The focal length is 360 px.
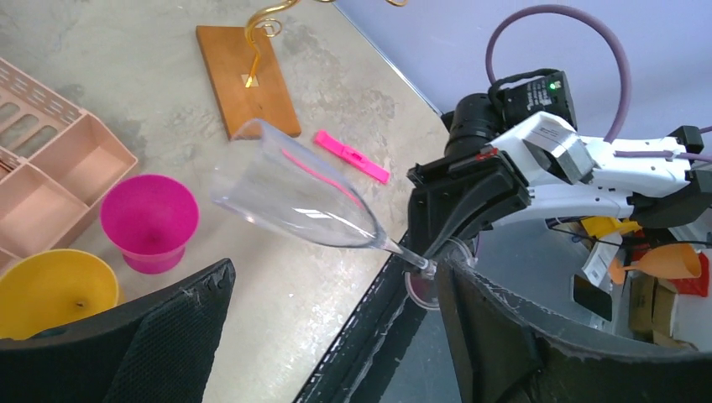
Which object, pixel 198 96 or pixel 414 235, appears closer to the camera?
pixel 414 235

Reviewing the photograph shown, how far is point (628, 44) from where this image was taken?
1.952ft

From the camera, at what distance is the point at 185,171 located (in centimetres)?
53.1

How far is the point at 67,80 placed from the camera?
0.49m

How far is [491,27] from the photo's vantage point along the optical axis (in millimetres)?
687

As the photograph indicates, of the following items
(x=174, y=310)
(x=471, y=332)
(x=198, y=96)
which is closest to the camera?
(x=174, y=310)

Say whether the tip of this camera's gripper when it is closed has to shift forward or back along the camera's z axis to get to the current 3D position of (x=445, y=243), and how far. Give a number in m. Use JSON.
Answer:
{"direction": "forward", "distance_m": 0.182}

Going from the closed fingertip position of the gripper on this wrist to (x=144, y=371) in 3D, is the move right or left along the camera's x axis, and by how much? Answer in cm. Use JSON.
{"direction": "left", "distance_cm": 4.5}

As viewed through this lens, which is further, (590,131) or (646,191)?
(590,131)

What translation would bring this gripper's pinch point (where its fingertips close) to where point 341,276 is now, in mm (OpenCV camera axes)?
(-26, 94, 451)

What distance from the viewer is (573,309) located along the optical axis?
83.2 cm

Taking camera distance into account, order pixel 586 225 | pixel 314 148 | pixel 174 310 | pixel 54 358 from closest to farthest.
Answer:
1. pixel 54 358
2. pixel 174 310
3. pixel 314 148
4. pixel 586 225

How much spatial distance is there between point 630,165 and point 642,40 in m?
0.32

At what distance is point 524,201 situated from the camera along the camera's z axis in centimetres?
31.7

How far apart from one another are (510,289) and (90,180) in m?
0.76

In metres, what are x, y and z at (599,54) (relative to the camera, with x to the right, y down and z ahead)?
(0.410, -0.260, 0.616)

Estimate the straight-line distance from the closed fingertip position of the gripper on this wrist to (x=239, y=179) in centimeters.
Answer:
7.5

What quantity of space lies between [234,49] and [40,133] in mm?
302

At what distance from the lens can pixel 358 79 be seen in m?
0.75

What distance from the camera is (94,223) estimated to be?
1.507 ft

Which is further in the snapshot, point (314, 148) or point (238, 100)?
point (314, 148)

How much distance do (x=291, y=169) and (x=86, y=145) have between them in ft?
1.34

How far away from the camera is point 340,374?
1.789 feet

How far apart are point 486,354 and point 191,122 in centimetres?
56.9

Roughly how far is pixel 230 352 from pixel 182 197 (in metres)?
0.24

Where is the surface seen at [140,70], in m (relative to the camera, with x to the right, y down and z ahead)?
(-0.336, -0.204, 0.544)

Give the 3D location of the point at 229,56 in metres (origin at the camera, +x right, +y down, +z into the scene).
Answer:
(-0.221, -0.249, 0.602)
